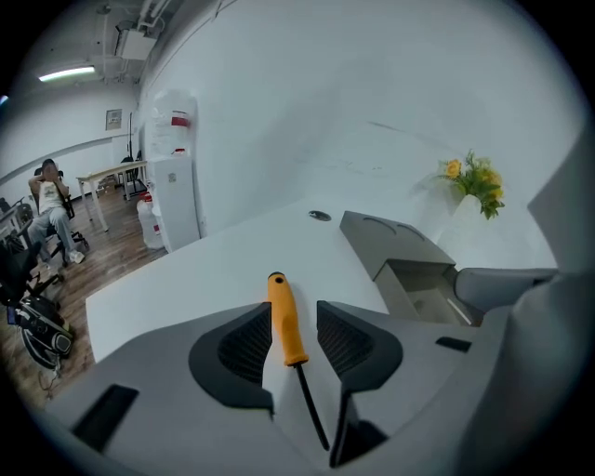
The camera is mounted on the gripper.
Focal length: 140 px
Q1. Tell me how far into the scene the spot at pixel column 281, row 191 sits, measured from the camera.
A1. 54.7 cm.

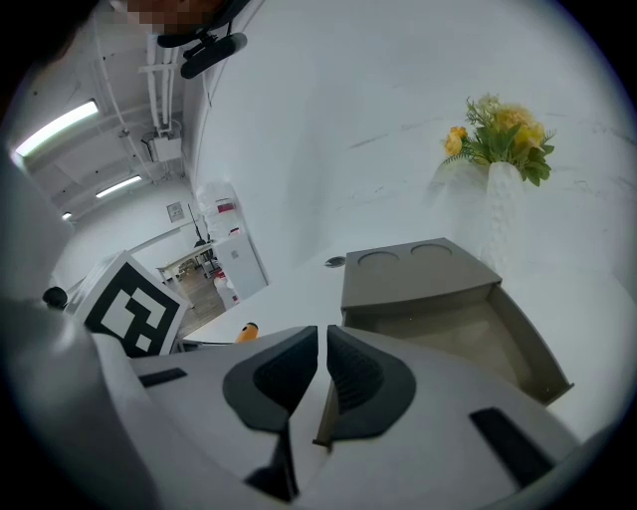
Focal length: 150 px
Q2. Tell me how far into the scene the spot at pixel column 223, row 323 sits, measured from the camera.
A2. 28.3 cm.

